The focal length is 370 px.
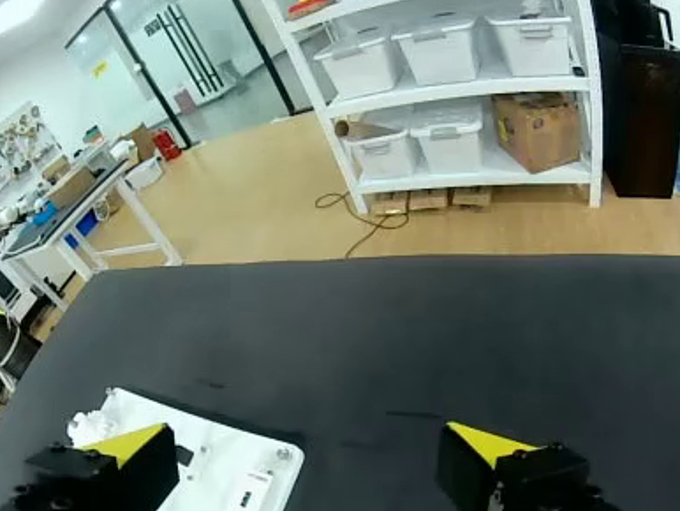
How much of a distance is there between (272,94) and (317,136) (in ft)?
2.84

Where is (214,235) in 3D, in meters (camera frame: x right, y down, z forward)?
(-0.755, -0.134, 2.165)

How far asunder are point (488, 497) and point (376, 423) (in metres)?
0.21

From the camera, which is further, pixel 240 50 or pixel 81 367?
pixel 240 50

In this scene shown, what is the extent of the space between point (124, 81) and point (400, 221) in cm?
341.3

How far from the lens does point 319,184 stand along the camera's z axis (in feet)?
7.05

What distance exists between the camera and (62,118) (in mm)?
2914

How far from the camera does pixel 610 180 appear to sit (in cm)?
135.1

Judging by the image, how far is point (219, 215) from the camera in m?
2.33

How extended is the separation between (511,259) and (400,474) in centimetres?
22.9

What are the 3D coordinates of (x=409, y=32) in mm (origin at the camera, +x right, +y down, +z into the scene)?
(258, -826, 1178)

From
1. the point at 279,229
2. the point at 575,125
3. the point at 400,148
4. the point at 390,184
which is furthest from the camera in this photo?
the point at 279,229

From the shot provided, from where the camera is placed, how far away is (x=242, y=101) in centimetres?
329.2

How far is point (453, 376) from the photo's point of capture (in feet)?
0.91

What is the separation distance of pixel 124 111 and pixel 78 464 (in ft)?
14.46

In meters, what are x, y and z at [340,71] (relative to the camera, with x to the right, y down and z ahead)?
(0.010, -0.735, 1.356)

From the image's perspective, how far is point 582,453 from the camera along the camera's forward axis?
0.19m

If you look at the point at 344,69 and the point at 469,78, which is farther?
the point at 344,69

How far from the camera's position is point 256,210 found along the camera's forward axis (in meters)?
2.19

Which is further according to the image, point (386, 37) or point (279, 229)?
point (279, 229)

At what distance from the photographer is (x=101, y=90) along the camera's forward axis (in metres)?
3.23

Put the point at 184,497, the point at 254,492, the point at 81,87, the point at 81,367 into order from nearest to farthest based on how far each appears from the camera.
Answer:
the point at 254,492
the point at 184,497
the point at 81,367
the point at 81,87

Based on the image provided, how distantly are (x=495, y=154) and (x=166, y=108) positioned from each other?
321.9 centimetres
